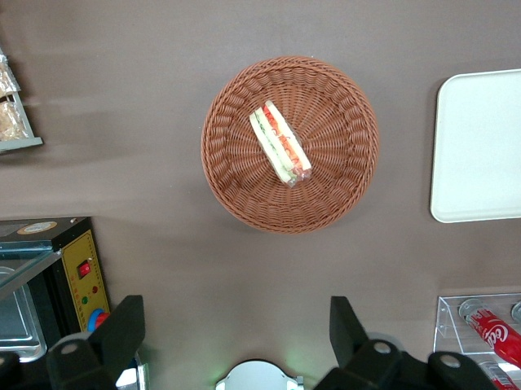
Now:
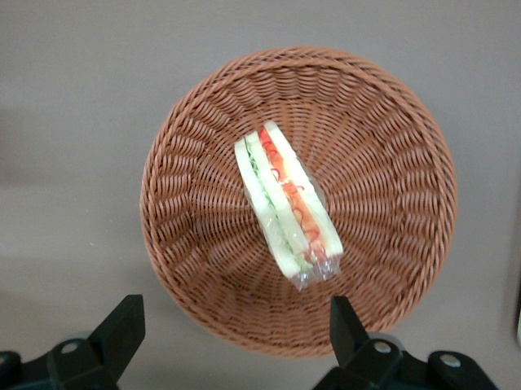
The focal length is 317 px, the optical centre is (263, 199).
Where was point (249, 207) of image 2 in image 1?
[261, 152]
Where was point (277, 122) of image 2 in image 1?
[272, 99]
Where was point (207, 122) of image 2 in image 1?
[232, 105]
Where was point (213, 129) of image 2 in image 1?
[235, 108]
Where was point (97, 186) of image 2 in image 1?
[170, 151]
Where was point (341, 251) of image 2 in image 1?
[310, 167]
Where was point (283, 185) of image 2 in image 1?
[279, 137]
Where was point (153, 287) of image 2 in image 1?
[211, 207]
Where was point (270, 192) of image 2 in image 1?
[272, 142]
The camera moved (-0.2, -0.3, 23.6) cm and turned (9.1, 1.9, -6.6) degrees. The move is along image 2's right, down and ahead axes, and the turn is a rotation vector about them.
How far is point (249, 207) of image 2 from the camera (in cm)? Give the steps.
Same point in image 1: (261, 152)
Lens distortion: small
Corrected for the turn = (261, 152) rotated by (-9.1, -1.9, 6.6) degrees = (253, 202)
Disparity in y = 202 - 207 = -5 px, too small to triangulate
Depth by eye ≈ 33.0 cm
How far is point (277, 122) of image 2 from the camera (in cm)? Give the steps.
Same point in image 1: (272, 99)
Lens distortion: small
Corrected for the turn = (272, 99) rotated by (-9.1, -1.9, 6.6) degrees = (270, 153)
Disparity in y = 153 - 122 = 31 px
Pixels from centre = 153 - 199 = -46 px
Depth = (focal length * move down - pixels from centre * move ahead) / disparity = (317 * (-0.3) - (-46) * 23.6) / 31 = (-95.1 - (-1085.6)) / 31 = 990.5 / 31 = 32.0 cm
